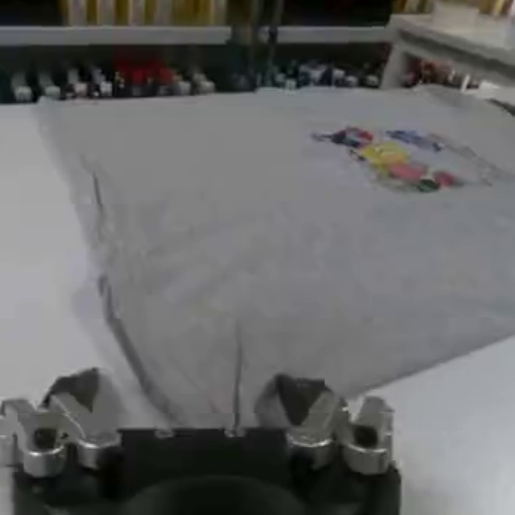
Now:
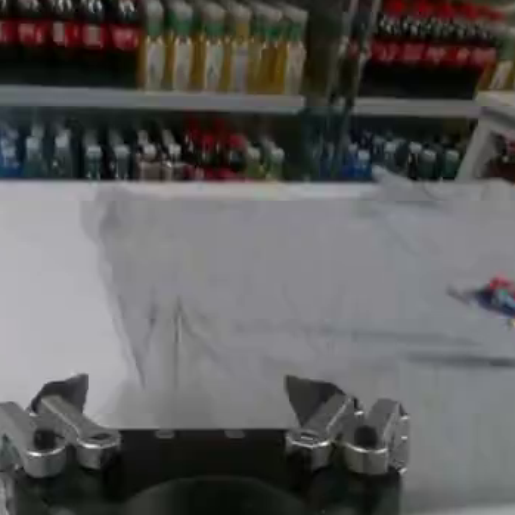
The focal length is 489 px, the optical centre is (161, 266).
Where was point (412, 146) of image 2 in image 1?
[335, 73]
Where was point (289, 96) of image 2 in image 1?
[216, 27]
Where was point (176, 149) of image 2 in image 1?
[107, 86]
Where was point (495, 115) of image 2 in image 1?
[409, 37]
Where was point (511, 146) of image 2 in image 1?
[425, 69]
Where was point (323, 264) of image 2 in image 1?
[243, 161]
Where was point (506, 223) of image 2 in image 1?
[406, 122]
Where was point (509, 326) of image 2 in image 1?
[401, 199]
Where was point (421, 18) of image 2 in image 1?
out of view
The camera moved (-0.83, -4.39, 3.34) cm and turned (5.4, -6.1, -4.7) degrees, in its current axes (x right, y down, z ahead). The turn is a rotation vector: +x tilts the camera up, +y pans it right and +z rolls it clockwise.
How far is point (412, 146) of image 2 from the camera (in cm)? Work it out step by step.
Match in image 1: (335, 73)
Lens distortion: small
Corrected for the turn = (335, 73) rotated by (-5.4, 6.1, 4.7) degrees = (403, 134)
Disparity in y = 134 − 146 = -12 px
Pixels from centre = 134 − 266 = -132 px
Depth = (focal length × move down − pixels from centre × move ahead) ÷ disparity = (489 × (-4.39) − (-132) × 3.34) ÷ (-12) = (-2146.71 − (-440.88)) ÷ (-12) = -1705.83 ÷ (-12) = 142.2 cm
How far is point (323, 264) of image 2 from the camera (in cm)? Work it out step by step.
Match in image 1: (243, 161)
Lens distortion: small
Corrected for the turn = (243, 161) rotated by (-5.4, 6.1, 4.7) degrees = (303, 216)
Disparity in y = 216 − 264 = -48 px
Pixels from centre = 216 − 266 = -50 px
Depth = (focal length × move down − pixels from centre × move ahead) ÷ disparity = (489 × (-4.39) − (-50) × 3.34) ÷ (-48) = (-2146.71 − (-167)) ÷ (-48) = -1979.71 ÷ (-48) = 41.2 cm
